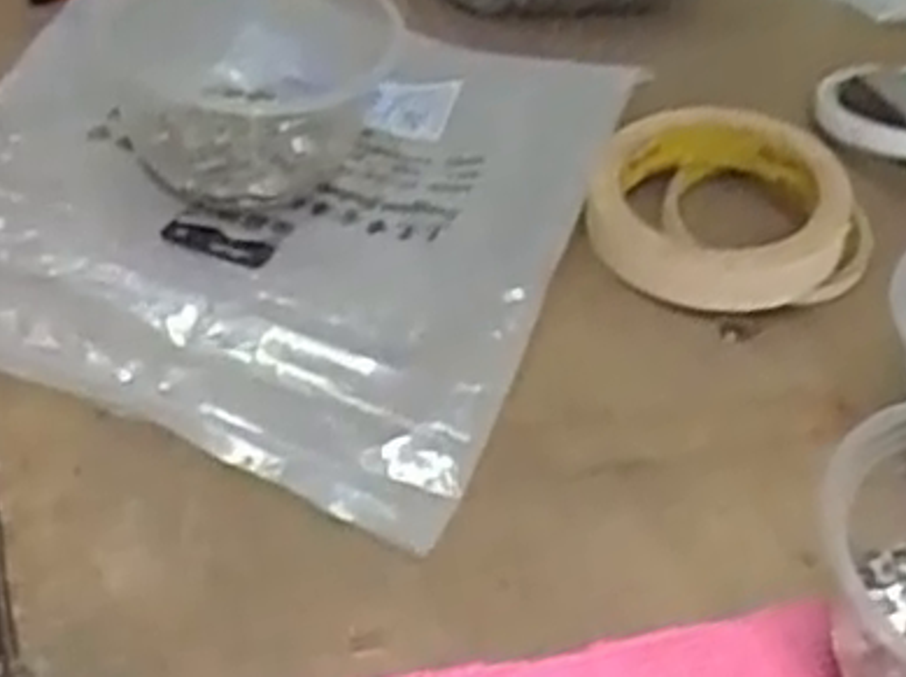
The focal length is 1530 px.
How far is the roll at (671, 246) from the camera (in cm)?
59.2
